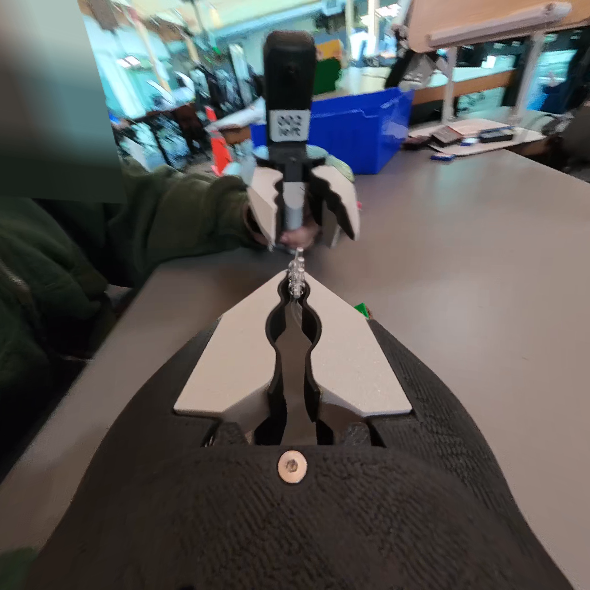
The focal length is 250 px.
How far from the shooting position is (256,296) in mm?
110

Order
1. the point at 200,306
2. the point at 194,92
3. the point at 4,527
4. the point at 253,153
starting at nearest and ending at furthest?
the point at 4,527, the point at 253,153, the point at 200,306, the point at 194,92

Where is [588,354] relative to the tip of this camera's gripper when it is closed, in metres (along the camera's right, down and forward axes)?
(0.194, 0.053, 0.010)

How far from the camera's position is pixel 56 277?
0.239 meters

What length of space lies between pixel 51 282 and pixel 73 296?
0.027 metres

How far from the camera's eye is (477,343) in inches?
7.23

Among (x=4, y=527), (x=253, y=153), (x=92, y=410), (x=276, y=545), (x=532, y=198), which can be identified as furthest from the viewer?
(x=532, y=198)

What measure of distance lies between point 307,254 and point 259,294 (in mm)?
210

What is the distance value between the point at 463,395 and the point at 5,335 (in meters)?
0.337

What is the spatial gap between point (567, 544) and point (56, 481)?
288 millimetres

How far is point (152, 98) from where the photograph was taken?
4686 mm

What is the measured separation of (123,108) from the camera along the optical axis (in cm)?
473.9

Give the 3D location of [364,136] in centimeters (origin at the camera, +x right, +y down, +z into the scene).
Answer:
(12.0, -27.2, 42.5)

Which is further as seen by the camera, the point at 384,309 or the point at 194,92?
the point at 194,92

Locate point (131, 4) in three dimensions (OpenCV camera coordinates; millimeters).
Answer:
(-2915, -5176, 4410)

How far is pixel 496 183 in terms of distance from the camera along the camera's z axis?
35.4 centimetres

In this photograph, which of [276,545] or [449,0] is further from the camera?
[449,0]

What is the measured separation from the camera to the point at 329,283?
265 mm

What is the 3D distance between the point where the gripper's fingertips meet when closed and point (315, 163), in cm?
14.3

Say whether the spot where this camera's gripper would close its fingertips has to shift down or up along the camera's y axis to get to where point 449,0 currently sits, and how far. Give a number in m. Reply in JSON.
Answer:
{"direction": "up", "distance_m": 0.516}

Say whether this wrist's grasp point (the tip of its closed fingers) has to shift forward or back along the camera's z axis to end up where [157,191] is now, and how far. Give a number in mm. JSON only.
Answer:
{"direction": "forward", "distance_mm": 201}

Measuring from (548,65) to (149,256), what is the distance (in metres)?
3.256

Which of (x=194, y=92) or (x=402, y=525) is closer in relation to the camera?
(x=402, y=525)

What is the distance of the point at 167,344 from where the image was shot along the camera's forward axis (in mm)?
244

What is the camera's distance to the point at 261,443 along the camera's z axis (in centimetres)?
16.2

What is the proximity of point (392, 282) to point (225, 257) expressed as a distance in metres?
0.222

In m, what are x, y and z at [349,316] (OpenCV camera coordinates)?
(0.022, 0.009, 0.098)
